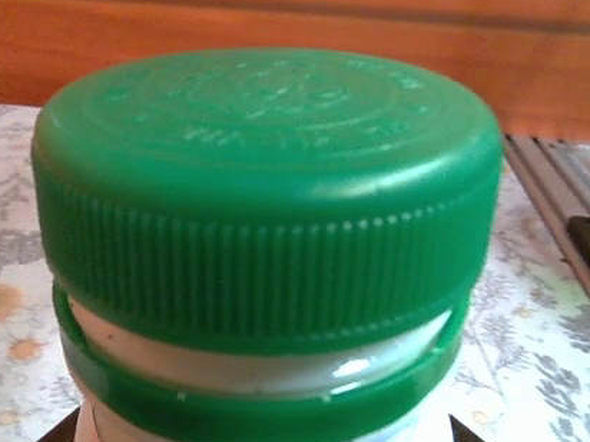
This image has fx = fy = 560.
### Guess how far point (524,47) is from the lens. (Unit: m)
About 0.626 metres from the camera.

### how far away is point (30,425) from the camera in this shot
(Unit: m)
Close to 0.254 metres.

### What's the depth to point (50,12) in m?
Its depth is about 0.632 metres.

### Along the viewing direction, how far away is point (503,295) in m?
The camera is 0.390 metres from point (503,295).

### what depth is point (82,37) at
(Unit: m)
It's roughly 0.642 metres from the lens.

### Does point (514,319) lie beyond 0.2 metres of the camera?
Yes.

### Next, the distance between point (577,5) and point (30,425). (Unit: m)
The distance is about 0.631 metres.

